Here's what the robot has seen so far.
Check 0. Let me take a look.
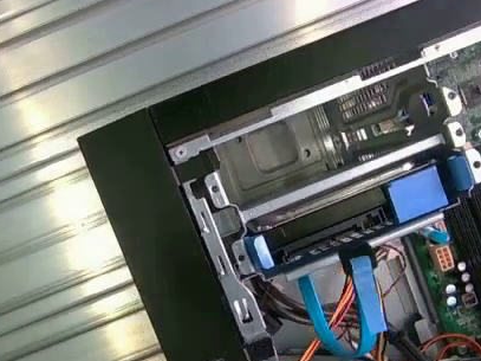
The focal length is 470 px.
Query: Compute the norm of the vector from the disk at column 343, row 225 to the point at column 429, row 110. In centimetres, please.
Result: Roughly 7.6 centimetres.
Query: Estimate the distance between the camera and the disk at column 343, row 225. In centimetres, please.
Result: Roughly 23.9 centimetres.
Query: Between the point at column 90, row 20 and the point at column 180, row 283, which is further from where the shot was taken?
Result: The point at column 90, row 20.
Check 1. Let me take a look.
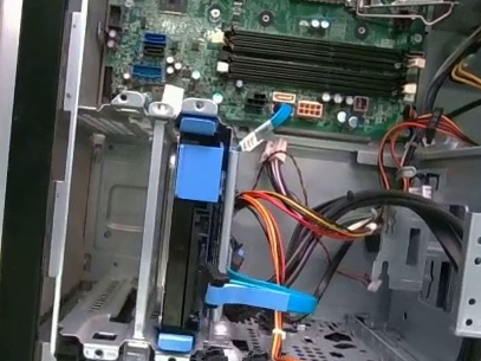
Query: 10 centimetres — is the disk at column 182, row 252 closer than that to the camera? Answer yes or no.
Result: No.
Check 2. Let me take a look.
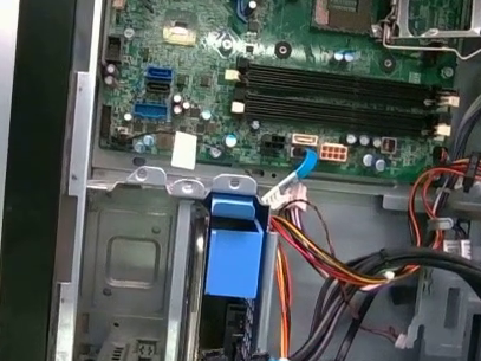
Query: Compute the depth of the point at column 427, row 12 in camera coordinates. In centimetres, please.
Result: Roughly 34.5 centimetres.
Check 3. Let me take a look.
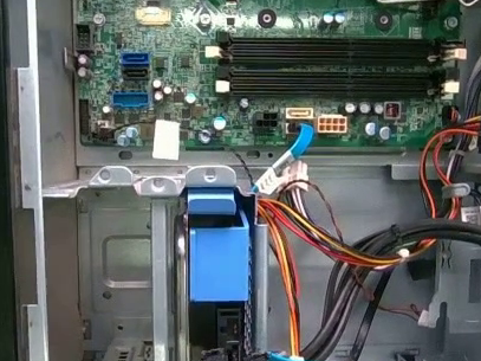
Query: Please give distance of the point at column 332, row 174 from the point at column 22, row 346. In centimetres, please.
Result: Roughly 23.0 centimetres.
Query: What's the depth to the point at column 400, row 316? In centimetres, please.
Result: Roughly 33.8 centimetres.
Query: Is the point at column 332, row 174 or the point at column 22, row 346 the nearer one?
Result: The point at column 22, row 346.
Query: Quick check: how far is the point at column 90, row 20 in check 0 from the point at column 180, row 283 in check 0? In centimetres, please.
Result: Roughly 26.0 centimetres.
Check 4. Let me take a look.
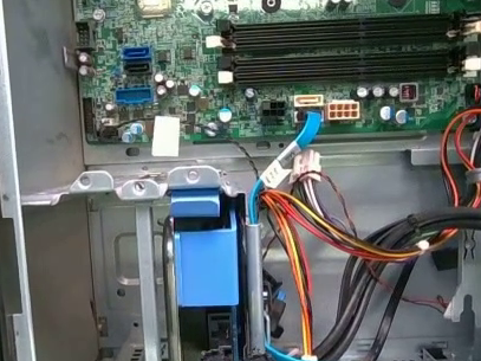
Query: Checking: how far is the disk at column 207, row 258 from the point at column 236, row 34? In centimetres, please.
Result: Roughly 17.1 centimetres.
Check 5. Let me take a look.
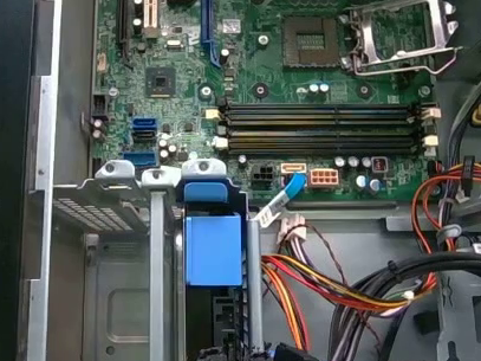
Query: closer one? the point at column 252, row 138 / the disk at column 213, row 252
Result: The disk at column 213, row 252.
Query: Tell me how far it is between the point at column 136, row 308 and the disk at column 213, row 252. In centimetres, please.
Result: Roughly 16.6 centimetres.
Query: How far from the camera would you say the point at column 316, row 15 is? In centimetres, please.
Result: Roughly 36.3 centimetres.
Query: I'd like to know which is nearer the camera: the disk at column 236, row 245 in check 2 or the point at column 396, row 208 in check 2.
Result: The disk at column 236, row 245 in check 2.
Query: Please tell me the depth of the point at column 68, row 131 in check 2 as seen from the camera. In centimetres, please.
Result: Roughly 16.2 centimetres.
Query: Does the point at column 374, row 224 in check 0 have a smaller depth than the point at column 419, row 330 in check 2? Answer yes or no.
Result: Yes.
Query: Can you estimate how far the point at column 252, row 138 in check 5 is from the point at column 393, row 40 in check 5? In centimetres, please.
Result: Roughly 13.4 centimetres.
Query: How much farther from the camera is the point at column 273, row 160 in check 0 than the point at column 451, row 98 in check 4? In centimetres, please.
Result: 8.7 centimetres.
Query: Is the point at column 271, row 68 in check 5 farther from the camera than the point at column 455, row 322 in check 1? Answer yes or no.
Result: Yes.
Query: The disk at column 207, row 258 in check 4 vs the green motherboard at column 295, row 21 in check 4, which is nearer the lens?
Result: The disk.
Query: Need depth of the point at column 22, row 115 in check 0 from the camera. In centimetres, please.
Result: Roughly 37.1 centimetres.
